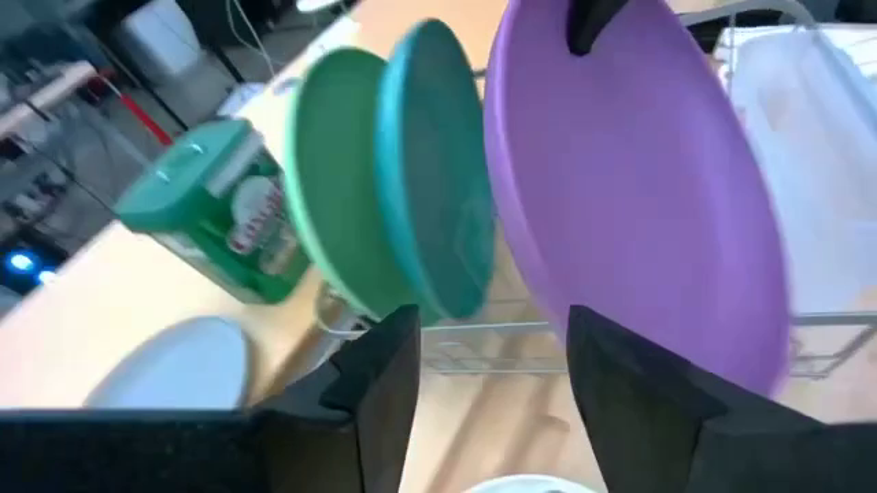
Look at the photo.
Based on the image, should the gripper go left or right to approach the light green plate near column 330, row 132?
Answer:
Left
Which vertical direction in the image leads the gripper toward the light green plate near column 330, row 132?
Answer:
Up
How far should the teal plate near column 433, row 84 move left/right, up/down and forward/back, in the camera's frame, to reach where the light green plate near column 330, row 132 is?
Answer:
7.4 cm left / 4.5 cm down / 2.6 cm back
